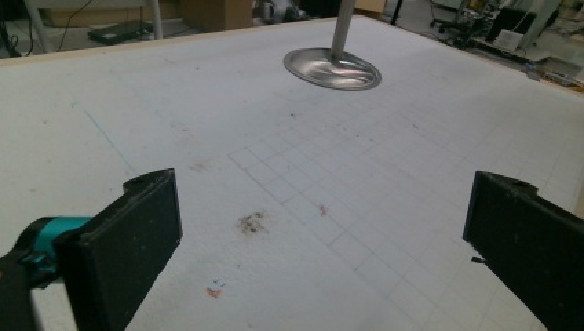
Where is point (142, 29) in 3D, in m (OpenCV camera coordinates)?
(-0.971, -0.880, 1.924)

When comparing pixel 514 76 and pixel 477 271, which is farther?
pixel 514 76

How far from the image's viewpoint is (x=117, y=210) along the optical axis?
64 millimetres

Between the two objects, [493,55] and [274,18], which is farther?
[493,55]

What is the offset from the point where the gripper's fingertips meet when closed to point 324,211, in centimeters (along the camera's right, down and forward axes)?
(1.5, 2.8, 11.7)

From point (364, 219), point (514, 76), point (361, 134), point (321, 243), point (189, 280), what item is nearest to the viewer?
point (189, 280)

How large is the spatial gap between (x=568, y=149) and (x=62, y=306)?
0.516m

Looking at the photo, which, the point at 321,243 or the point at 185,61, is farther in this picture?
the point at 185,61

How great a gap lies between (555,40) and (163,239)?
4544 mm

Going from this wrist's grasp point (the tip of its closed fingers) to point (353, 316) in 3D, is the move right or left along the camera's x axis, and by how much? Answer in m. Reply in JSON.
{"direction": "right", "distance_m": 0.026}

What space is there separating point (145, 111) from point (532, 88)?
616 mm

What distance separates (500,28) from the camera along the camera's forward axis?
9.419 feet

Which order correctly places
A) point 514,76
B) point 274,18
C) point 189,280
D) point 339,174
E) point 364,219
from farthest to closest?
1. point 274,18
2. point 514,76
3. point 339,174
4. point 364,219
5. point 189,280

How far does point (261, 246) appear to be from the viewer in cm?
19.9

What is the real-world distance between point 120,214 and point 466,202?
277mm

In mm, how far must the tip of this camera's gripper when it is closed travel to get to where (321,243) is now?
105

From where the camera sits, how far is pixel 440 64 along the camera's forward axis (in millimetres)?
554

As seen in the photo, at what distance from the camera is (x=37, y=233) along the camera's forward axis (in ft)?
0.204

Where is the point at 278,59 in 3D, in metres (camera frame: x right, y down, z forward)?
(-0.020, -0.160, 0.453)

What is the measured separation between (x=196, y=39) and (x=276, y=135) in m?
0.278

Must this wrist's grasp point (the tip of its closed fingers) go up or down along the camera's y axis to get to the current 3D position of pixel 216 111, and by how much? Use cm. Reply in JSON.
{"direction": "up", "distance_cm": 6.6}

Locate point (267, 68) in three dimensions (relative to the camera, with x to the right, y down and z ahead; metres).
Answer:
(-0.035, -0.137, 0.423)

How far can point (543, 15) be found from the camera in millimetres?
2758

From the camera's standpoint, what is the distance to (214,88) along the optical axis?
0.356 metres

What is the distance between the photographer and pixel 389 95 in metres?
0.411

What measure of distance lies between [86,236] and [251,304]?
0.133 meters

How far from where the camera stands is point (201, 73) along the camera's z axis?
15.00 inches
